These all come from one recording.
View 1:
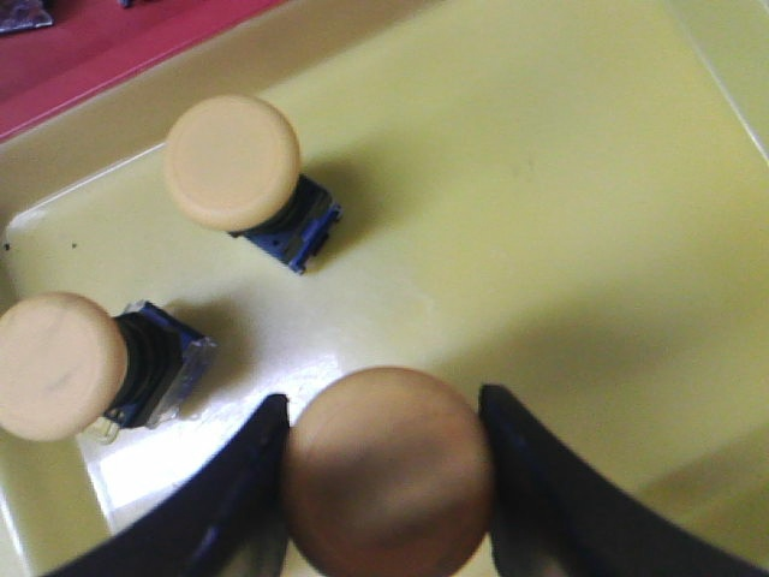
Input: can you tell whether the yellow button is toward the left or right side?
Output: Left
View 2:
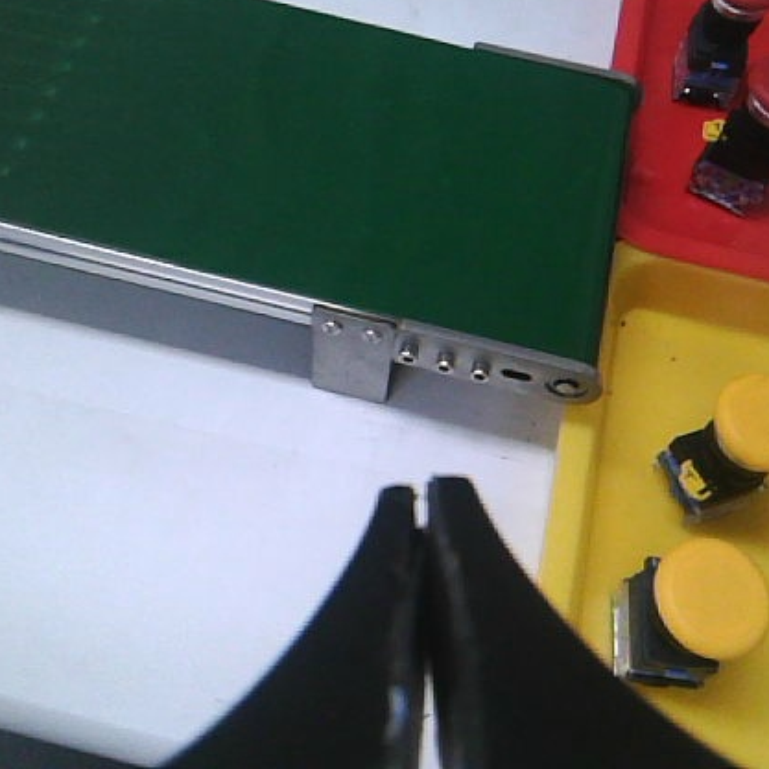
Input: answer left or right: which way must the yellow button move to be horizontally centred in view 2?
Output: Left
